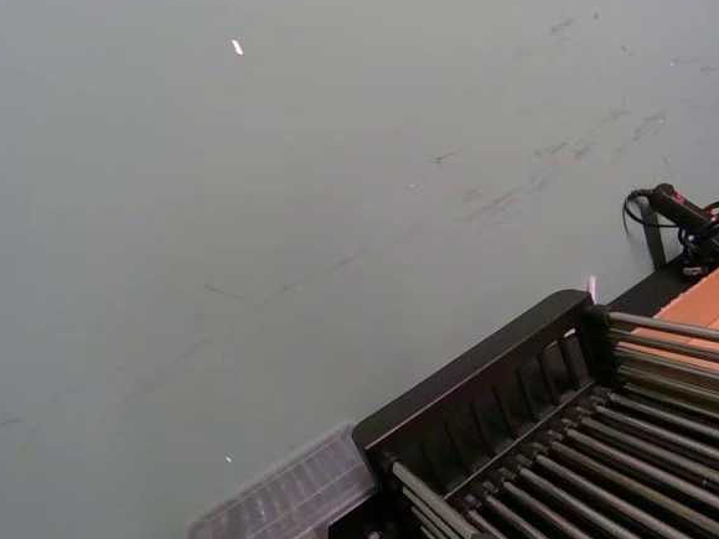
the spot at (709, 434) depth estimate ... 31.3 cm.
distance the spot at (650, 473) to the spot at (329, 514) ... 21.9 cm.
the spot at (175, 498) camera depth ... 40.2 cm.
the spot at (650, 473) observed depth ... 31.0 cm.
